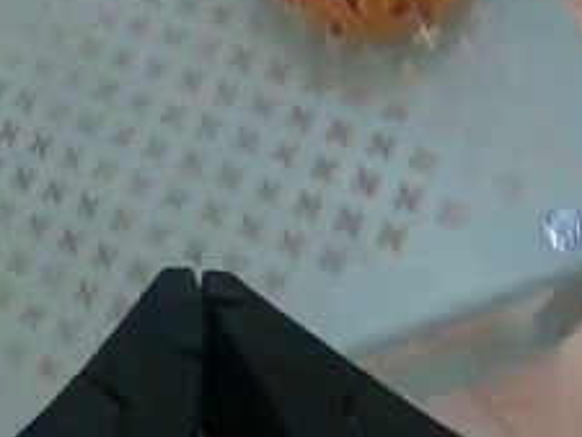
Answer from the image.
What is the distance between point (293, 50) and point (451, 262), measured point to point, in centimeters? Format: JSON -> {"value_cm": 7.2}
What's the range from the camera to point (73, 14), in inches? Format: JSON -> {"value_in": 9.8}
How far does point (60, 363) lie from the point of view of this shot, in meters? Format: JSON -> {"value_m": 0.218}
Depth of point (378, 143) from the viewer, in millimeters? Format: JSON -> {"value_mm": 229}
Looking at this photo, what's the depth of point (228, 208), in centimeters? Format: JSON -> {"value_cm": 22.7}
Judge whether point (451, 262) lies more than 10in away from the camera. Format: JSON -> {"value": false}
